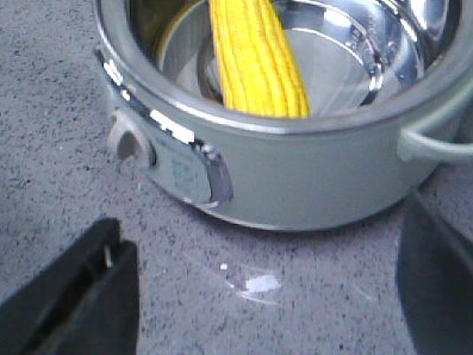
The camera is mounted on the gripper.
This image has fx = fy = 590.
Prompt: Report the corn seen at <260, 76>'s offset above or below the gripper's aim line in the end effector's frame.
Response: down 4.2 cm

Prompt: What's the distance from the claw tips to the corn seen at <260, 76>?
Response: 23.9 cm

